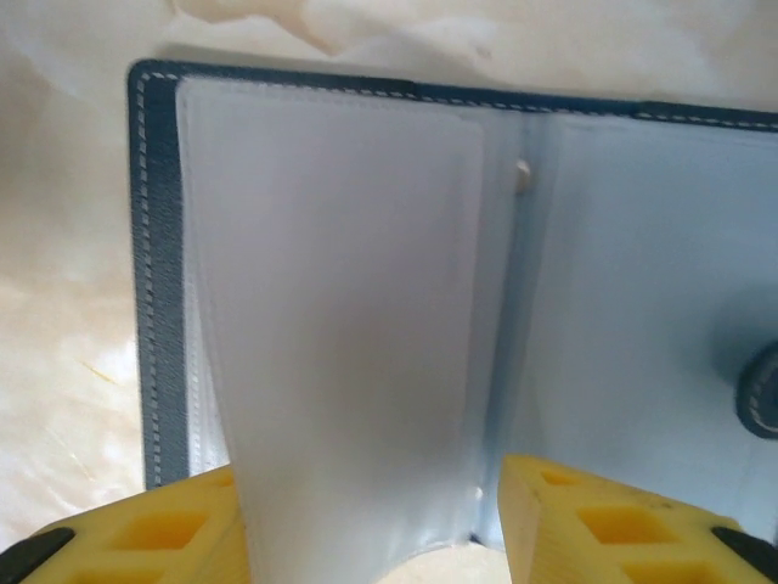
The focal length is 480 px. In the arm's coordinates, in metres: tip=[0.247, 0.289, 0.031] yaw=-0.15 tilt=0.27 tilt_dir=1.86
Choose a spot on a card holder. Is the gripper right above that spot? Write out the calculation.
Card holder: pixel (395, 315)
Going straight down, the gripper lands at: (398, 446)
Error right in the image ≈ -0.001 m
Error up in the image ≈ 0.029 m
Image right, in the arm's axes = (cos(yaw), sin(yaw)) = (cos(-0.15), sin(-0.15)) = (0.989, -0.149)
Image up, in the arm's axes = (-sin(yaw), cos(yaw)) = (0.149, 0.989)
Move = error right * image right + error up * image up = -0.001 * (0.989, -0.149) + 0.029 * (0.149, 0.989) = (0.003, 0.029) m
Goal = tip + move = (0.247, 0.289) + (0.003, 0.029) = (0.250, 0.318) m
Length of the move = sqrt(0.003^2 + 0.029^2) = 0.029 m
Lined up (within 0.02 m)? 0.029 >= 0.02, so no
